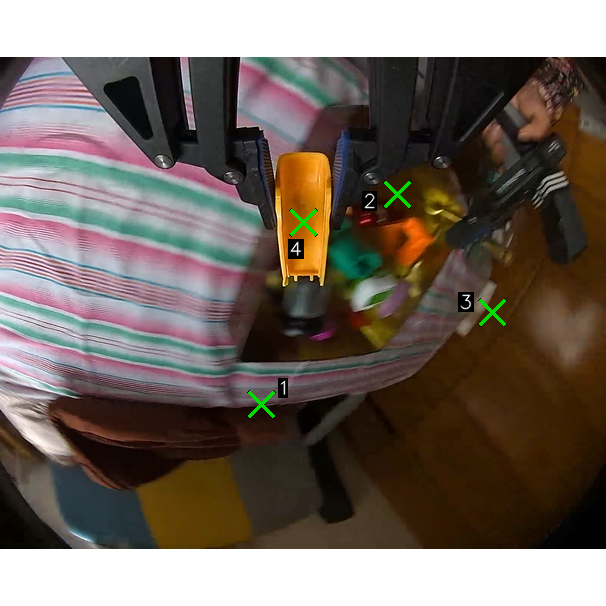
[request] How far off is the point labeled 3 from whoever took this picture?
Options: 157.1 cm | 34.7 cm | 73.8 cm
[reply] 73.8 cm
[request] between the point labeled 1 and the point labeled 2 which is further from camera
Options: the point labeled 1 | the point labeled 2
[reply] the point labeled 1
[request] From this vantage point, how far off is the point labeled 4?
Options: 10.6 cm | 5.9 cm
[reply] 10.6 cm
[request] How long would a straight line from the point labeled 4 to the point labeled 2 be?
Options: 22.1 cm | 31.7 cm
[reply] 22.1 cm
